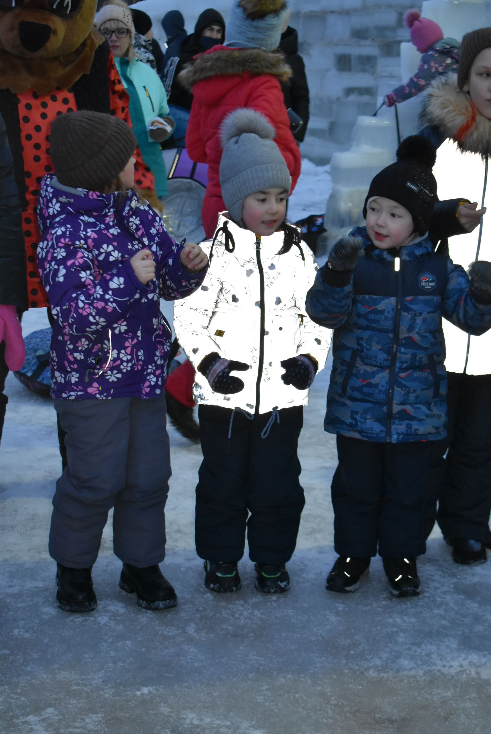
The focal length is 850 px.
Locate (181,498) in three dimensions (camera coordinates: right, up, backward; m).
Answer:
(-0.26, -0.54, -3.53)

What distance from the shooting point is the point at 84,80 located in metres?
2.92

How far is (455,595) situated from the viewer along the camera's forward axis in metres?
2.82

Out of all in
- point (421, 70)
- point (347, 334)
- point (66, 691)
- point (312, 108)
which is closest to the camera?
point (66, 691)

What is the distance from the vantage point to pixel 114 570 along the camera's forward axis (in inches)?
116

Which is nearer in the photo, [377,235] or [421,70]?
[377,235]

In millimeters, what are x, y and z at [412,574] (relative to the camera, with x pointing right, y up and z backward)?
(552, -684, -2820)

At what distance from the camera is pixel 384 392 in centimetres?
265

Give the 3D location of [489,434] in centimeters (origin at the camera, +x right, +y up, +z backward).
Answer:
(86, -24, -300)

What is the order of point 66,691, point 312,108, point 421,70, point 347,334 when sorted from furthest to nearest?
point 312,108 > point 421,70 > point 347,334 > point 66,691

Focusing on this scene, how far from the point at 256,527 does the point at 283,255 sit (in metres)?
0.90

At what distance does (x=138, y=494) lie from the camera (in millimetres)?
2650

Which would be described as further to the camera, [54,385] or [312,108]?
[312,108]

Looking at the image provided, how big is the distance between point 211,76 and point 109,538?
6.94ft

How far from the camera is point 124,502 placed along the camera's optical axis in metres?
2.69

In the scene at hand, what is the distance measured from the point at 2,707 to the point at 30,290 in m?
1.31

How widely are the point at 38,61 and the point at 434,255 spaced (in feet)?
4.58

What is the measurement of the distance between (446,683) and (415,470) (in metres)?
0.67

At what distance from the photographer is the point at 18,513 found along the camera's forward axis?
336cm

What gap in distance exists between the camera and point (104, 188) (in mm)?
2531

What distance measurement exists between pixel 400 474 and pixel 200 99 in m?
2.17

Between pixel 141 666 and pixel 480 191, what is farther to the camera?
pixel 480 191

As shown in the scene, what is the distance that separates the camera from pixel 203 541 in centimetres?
283
